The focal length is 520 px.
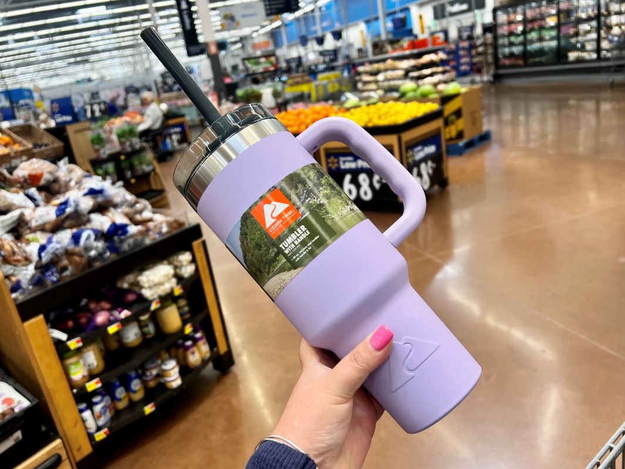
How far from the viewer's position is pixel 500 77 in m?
16.2

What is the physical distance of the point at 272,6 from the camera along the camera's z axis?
1231cm

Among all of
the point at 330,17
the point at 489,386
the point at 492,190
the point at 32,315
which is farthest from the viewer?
the point at 330,17

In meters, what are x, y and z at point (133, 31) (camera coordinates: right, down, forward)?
(-7.85, -8.90, 23.17)

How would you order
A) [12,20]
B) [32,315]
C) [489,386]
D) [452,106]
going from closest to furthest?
1. [32,315]
2. [489,386]
3. [452,106]
4. [12,20]

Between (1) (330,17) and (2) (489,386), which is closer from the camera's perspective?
(2) (489,386)

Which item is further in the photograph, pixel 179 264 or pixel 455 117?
pixel 455 117

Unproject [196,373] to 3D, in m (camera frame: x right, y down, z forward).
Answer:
(-0.60, 0.71, 2.67)

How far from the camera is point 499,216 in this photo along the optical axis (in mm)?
4412

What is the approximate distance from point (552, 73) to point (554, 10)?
5.27ft

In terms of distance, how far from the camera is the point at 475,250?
3808 mm

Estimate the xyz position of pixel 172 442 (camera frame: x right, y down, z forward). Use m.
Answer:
(-0.63, 0.94, 2.35)

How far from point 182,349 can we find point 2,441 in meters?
0.88

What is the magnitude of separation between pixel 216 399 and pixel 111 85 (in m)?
25.1

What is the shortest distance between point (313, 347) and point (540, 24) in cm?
1600

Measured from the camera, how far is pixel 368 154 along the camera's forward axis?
87cm

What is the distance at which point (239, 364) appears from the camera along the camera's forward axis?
113 inches

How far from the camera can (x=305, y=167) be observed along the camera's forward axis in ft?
2.39

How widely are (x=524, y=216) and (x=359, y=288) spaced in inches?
158

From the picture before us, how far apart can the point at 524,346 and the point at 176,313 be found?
1730 millimetres

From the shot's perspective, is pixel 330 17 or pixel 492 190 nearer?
pixel 492 190

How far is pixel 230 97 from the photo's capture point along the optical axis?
466 inches

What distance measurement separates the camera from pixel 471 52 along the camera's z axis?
19017 mm
